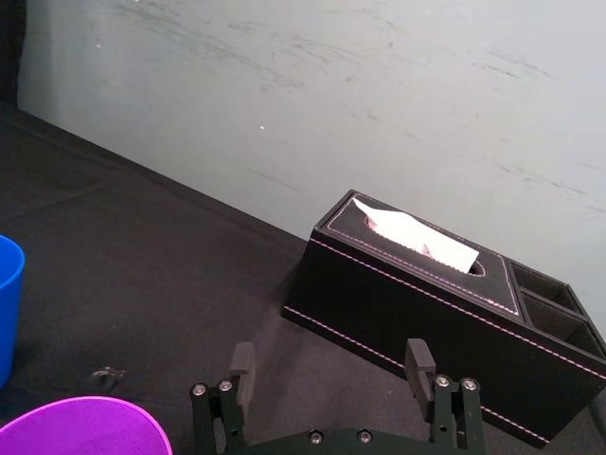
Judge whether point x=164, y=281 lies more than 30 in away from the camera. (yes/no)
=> no
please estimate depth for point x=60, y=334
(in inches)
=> roughly 10.0 in
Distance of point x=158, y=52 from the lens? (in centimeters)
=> roughly 73.2 cm
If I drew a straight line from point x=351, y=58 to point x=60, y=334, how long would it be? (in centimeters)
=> roughly 56.7 cm
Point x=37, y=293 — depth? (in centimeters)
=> roughly 27.6 cm
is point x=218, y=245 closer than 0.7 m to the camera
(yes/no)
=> yes
